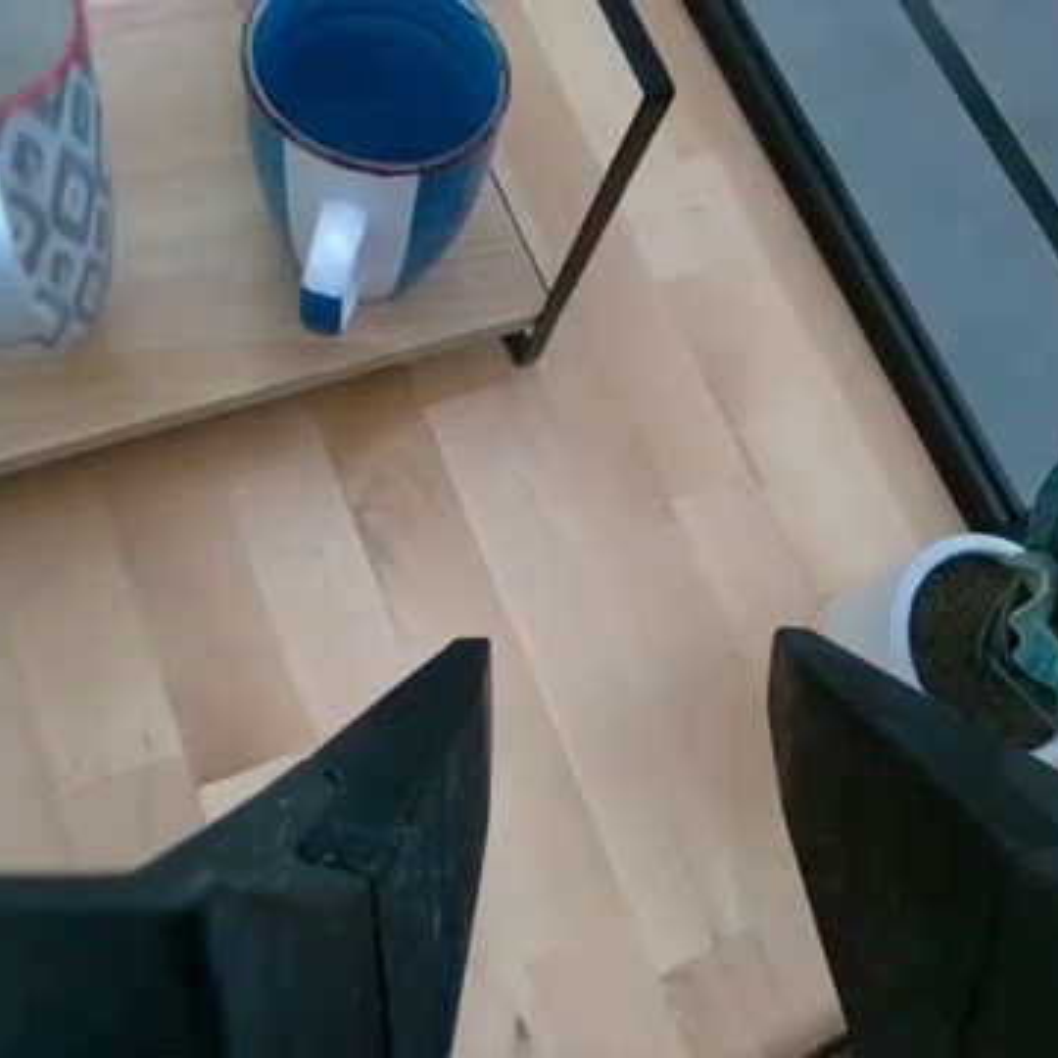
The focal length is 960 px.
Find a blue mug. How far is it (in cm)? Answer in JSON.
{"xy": [374, 74], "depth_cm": 34.3}
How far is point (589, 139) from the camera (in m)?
0.50
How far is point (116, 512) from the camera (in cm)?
38.2
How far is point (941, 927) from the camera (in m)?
0.07
